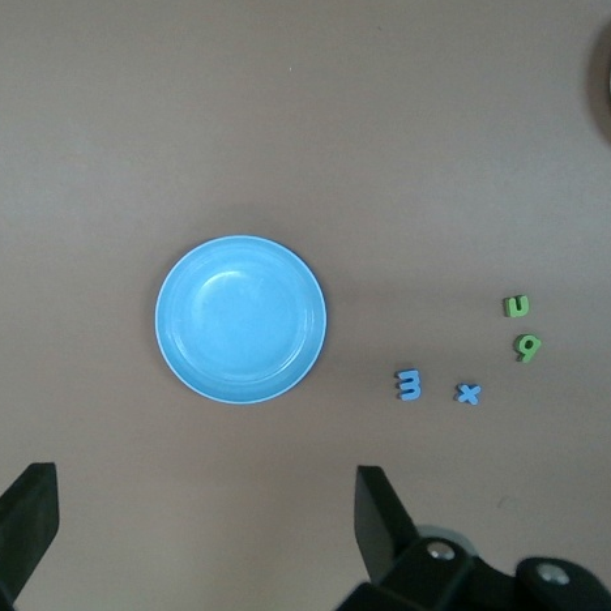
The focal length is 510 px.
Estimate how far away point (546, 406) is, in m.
0.632
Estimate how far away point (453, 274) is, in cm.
61.1
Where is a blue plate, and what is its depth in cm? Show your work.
Position in the image: (240, 310)
Edges: (181, 260), (300, 379)
Size in pixels = √((300 - 181)² + (379 - 260)²) = 168 px
Real size ≈ 19.9 cm
Distance from the camera = focal length · real size / size in pixels = 510 · 19.9 / 168 = 60.4 cm
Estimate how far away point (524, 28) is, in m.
0.574
